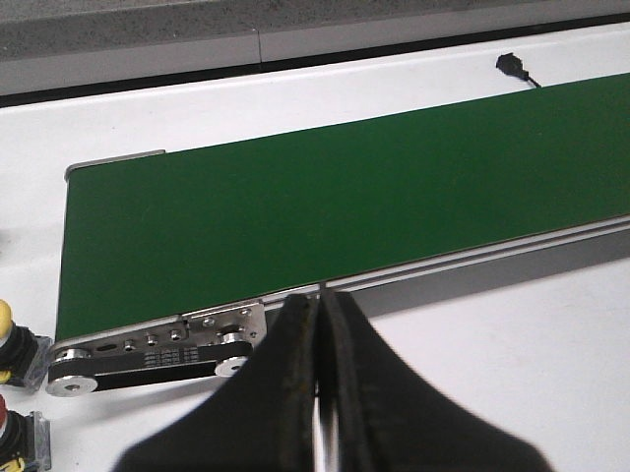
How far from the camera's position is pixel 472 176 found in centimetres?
37.9

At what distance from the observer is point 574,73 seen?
0.575m

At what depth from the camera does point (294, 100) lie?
0.545 meters

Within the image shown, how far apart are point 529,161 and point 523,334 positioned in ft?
0.446

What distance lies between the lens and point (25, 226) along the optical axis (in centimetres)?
43.7

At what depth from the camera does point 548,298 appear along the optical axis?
0.390 m

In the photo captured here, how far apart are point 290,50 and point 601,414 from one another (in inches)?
18.26

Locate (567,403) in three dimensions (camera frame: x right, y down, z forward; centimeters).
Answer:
(17.6, 13.2, 34.0)

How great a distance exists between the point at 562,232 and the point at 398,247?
12.0cm

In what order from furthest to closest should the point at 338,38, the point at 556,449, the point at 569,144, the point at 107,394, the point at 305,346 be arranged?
the point at 338,38, the point at 569,144, the point at 107,394, the point at 556,449, the point at 305,346

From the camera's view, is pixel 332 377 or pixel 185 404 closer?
pixel 332 377

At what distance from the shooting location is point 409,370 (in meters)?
0.080

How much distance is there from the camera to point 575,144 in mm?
401

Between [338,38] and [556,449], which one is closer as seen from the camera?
[556,449]

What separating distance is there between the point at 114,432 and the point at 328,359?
292 millimetres

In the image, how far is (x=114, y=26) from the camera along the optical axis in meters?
0.493

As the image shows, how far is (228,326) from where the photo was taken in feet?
1.058

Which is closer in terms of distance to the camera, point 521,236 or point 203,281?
point 203,281

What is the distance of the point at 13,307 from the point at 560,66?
62.2 centimetres

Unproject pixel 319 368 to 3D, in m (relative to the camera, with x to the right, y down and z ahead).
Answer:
(0.001, 0.035, 0.109)

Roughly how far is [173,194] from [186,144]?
0.146 meters

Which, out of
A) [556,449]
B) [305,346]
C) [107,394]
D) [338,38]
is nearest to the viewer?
[305,346]

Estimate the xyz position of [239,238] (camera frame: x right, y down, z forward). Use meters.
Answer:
(-0.055, 0.017, 0.345)
